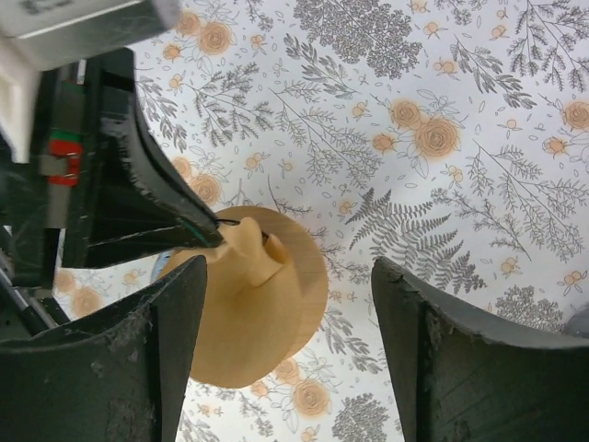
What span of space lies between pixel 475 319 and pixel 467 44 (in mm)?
395

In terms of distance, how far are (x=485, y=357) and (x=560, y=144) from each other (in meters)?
0.402

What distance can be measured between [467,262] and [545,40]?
245 mm

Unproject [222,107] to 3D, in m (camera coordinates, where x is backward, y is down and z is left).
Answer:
(-0.420, -0.134, 0.083)

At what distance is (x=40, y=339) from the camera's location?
0.235 ft

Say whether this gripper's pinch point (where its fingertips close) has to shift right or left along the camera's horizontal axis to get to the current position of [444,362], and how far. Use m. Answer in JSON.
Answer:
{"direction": "right", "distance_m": 0.036}

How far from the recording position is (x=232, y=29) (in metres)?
0.422

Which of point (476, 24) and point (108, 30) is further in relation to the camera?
point (476, 24)

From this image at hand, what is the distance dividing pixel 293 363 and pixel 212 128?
283 mm

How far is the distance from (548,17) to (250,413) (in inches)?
20.96

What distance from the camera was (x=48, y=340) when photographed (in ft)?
0.229

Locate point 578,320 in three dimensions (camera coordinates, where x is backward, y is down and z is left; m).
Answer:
(-0.355, 0.098, -0.284)

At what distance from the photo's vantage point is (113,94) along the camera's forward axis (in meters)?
0.129

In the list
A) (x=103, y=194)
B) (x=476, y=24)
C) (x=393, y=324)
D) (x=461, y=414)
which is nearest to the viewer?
(x=461, y=414)

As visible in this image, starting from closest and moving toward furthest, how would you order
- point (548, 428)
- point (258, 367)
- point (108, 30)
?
point (548, 428), point (108, 30), point (258, 367)

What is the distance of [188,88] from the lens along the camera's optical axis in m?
0.427

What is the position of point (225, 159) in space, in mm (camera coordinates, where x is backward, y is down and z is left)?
(-418, -72, 78)

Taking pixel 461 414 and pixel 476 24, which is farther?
pixel 476 24

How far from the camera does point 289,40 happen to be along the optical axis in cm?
41.1

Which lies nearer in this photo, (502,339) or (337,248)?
(502,339)

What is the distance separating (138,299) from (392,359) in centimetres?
8.2

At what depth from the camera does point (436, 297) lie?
9.8cm

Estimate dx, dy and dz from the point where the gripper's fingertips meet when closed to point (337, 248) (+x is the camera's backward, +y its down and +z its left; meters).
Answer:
(-0.247, 0.011, -0.051)

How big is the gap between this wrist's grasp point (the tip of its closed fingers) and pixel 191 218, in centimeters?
7.1

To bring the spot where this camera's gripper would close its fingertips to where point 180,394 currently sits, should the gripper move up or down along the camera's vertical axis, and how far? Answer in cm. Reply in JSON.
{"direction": "down", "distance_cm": 3.8}

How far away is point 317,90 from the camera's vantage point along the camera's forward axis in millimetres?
405

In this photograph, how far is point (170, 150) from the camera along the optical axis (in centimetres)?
42.8
